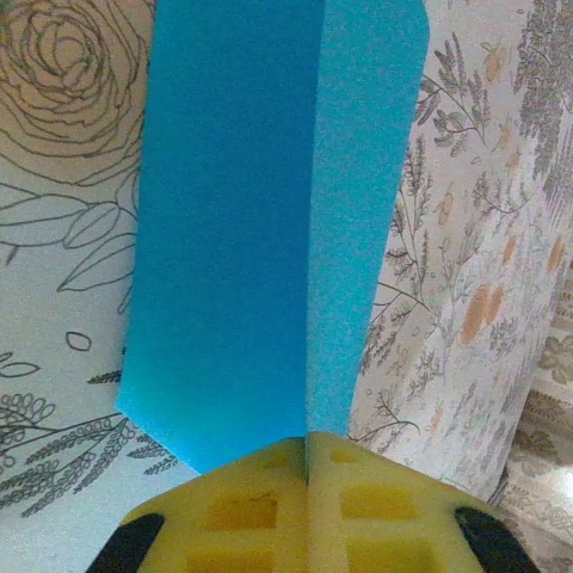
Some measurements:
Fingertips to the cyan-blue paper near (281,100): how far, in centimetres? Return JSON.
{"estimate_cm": 6.8}
